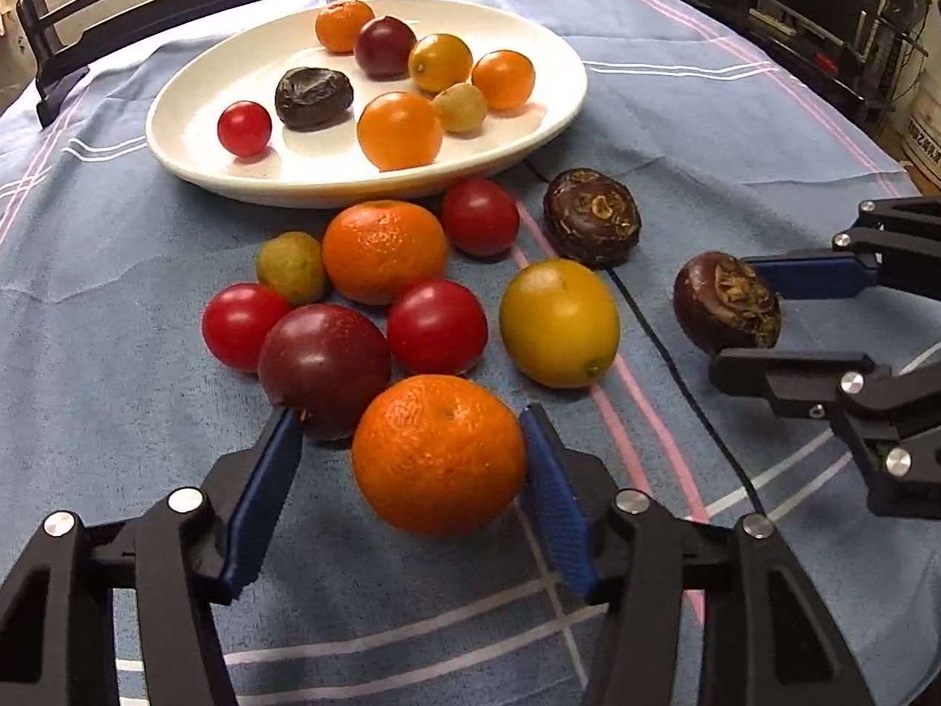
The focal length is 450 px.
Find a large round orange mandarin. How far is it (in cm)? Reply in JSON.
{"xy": [436, 442], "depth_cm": 9.7}
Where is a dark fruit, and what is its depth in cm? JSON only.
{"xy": [326, 363], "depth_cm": 11.3}
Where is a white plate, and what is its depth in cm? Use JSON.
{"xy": [326, 160], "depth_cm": 21.5}
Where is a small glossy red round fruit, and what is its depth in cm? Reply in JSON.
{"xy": [240, 316], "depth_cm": 13.3}
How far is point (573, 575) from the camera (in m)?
0.07
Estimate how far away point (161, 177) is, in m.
0.23
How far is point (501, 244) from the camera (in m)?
0.17
